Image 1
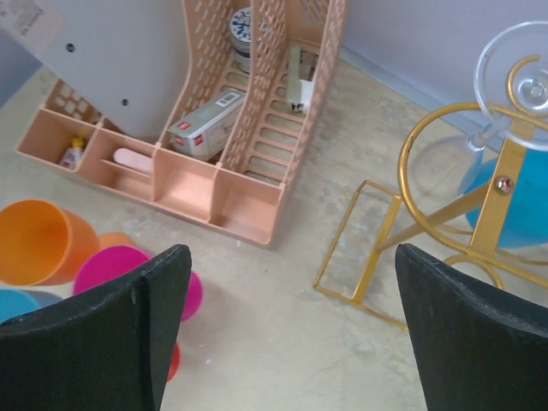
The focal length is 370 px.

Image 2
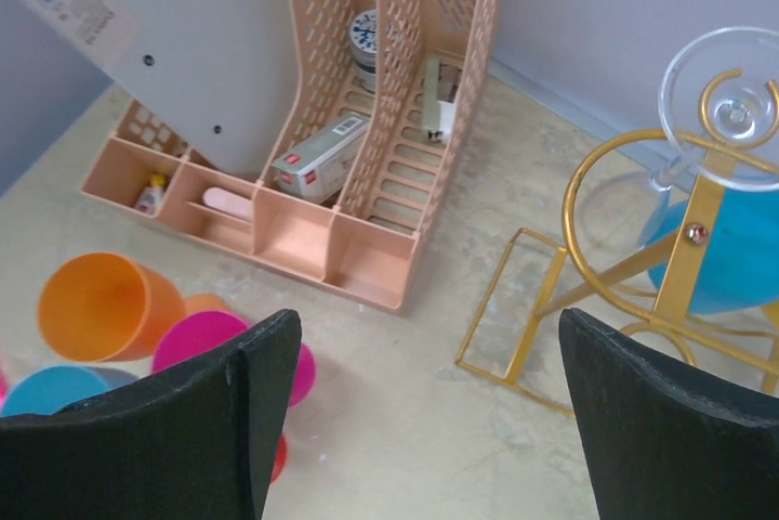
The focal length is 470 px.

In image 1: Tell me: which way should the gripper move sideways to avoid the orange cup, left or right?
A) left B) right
B) right
